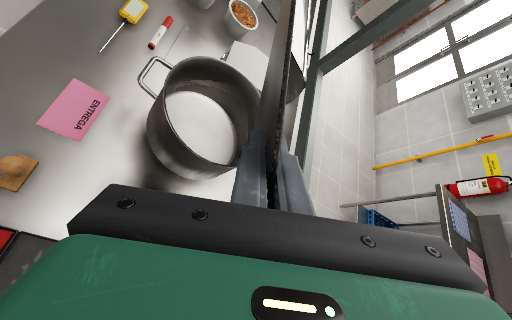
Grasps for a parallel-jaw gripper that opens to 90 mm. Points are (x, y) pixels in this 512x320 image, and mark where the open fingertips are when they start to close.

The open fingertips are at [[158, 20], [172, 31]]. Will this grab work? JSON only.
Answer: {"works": true}

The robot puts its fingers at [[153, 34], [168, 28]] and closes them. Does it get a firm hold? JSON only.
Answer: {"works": false, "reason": "too_narrow"}

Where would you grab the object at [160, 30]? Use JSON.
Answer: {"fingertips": [[153, 28], [166, 38]]}

